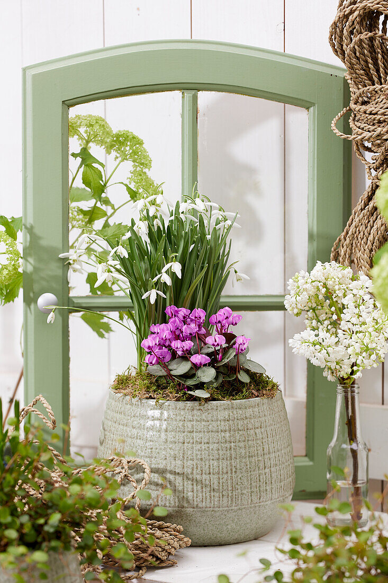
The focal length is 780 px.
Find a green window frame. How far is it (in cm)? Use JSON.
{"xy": [187, 79], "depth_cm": 113.6}
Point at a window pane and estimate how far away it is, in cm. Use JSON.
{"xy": [258, 182], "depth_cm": 119.5}
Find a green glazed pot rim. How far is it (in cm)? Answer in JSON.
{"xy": [198, 403], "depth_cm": 95.3}
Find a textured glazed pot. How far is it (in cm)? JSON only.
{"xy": [208, 461], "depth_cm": 94.1}
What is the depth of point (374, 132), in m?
1.05
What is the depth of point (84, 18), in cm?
135.3
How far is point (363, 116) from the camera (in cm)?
106.6
